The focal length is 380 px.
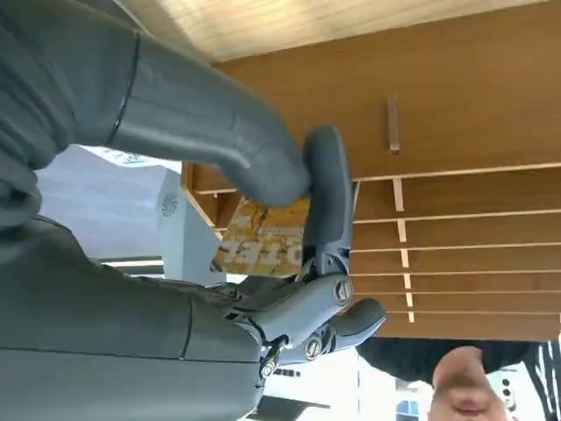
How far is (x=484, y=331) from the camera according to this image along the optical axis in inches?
9.14

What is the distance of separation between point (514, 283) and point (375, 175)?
4.69 inches

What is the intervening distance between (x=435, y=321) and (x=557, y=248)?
0.09 m

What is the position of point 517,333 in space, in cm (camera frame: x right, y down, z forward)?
(14.8, 7.7, 22.6)

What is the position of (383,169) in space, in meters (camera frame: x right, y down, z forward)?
(0.040, -0.016, 0.146)

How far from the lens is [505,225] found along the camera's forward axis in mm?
170

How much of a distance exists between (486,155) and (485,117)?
0.02m

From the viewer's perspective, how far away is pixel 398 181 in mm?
151

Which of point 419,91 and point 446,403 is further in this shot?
point 446,403

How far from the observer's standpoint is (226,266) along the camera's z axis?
144 mm

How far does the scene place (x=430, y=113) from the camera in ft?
0.48

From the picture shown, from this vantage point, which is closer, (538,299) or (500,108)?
(500,108)

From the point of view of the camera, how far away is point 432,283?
215 millimetres

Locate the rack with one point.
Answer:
(490, 96)

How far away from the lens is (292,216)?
0.15 m

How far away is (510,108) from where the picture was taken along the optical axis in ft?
0.44

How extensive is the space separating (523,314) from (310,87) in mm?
188
